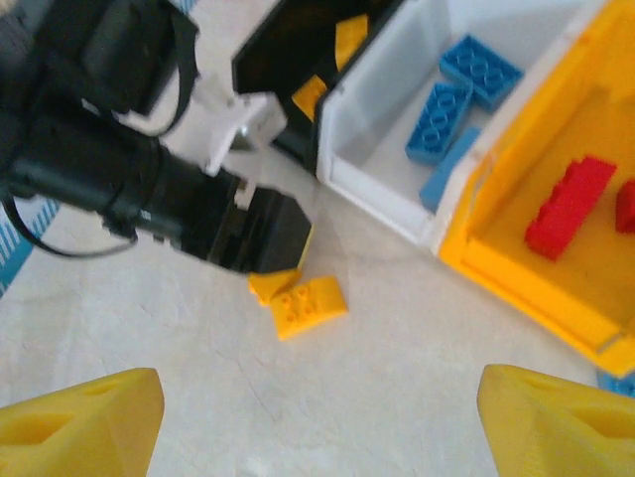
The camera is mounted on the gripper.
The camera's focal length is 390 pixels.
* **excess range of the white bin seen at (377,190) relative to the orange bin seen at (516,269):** 5.6cm
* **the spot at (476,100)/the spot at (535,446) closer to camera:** The spot at (535,446)
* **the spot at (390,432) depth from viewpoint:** 27.2cm
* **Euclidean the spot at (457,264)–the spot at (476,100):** 13.9cm
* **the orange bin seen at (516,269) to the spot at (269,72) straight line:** 28.4cm
